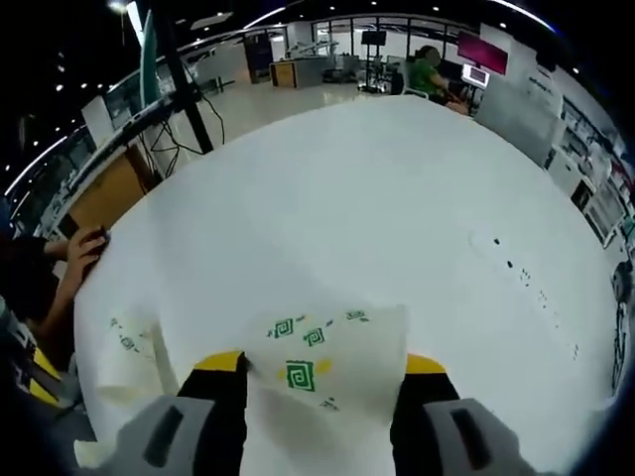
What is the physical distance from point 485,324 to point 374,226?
0.16m

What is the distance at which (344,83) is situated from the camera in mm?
3427

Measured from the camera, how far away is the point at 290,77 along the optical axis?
10.038ft

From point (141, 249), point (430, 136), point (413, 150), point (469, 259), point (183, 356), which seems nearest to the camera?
point (183, 356)

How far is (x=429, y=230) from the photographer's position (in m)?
0.21

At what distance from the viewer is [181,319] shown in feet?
0.54

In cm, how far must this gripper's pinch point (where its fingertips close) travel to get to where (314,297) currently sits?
5.1

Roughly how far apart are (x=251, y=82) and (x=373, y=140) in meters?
5.98

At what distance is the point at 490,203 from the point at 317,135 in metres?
0.32

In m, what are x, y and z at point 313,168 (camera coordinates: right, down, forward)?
(-0.009, -0.120, 0.278)

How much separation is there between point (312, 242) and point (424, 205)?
14.6 cm

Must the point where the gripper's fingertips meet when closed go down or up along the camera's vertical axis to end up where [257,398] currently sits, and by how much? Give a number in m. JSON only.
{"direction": "down", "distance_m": 0.055}

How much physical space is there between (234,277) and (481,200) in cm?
34.3

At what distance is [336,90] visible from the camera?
299.6cm

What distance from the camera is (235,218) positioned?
232 millimetres

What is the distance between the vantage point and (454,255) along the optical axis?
0.611ft

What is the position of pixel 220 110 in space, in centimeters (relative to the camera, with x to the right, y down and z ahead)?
(-187.2, -269.1, 293.5)

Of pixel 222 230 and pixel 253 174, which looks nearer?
pixel 222 230

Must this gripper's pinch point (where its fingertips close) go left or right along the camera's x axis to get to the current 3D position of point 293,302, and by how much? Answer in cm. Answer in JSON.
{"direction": "left", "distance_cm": 3.3}

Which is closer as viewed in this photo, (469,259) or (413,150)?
(469,259)

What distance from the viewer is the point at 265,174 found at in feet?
0.92

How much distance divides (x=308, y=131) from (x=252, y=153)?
0.12 meters

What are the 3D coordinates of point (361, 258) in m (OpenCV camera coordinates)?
(0.040, 0.006, 0.192)

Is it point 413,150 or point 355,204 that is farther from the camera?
point 413,150

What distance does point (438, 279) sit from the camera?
173 millimetres

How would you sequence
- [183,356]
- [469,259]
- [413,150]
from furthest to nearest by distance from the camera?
[413,150]
[469,259]
[183,356]

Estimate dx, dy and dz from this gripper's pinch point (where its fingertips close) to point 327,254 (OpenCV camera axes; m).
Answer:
(-0.003, -0.053, 0.069)
